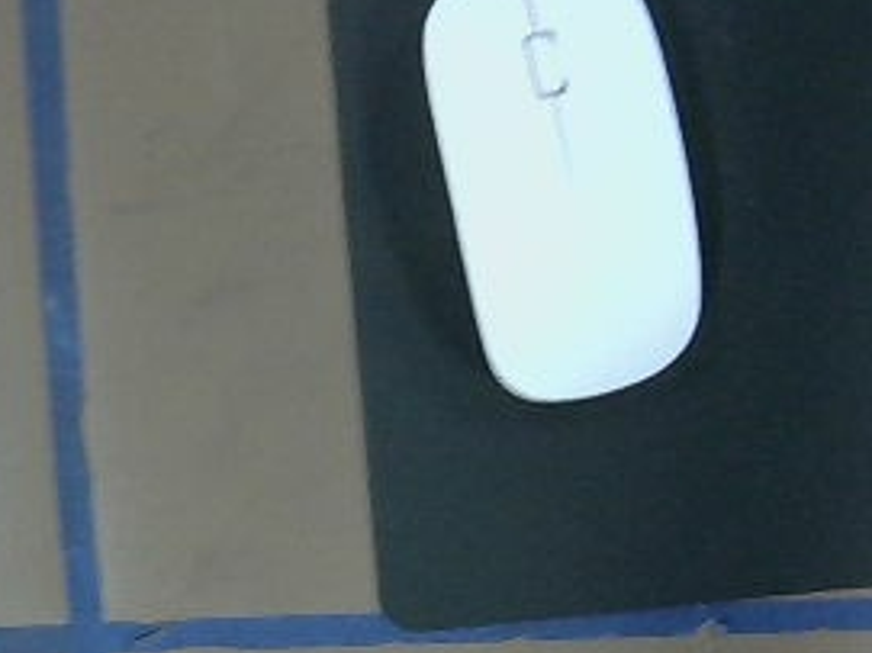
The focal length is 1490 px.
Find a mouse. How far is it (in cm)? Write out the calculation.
Location: (561, 143)
Edge pixels: (448, 199), (684, 148)
Apparent span = sqrt((684 - 448)**2 + (199 - 148)**2) = 241 px
Actual span ~ 5.9 cm
Distance = focal length * actual span / apparent span = 1490 * 5.9 / 241 = 36.5 cm
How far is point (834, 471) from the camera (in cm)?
41.3
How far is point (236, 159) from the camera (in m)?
0.386
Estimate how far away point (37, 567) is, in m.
0.413
